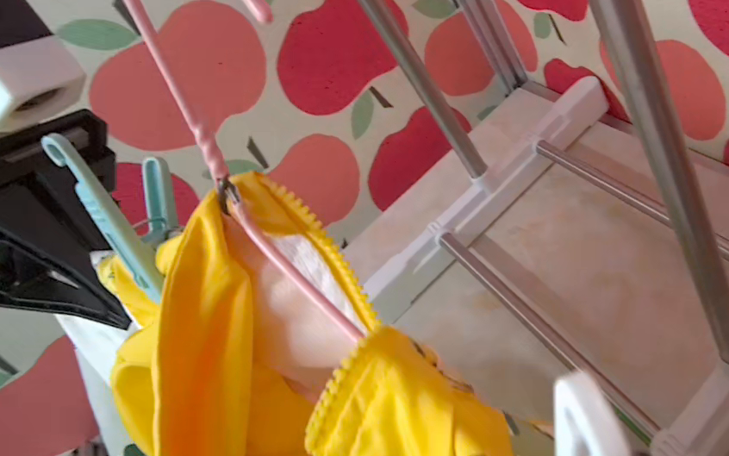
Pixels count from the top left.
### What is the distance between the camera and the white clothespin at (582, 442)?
8.7 cm.

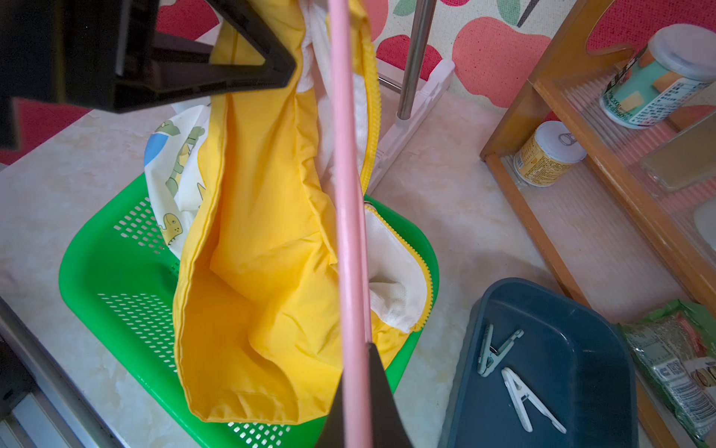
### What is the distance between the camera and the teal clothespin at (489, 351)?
31.8 cm.

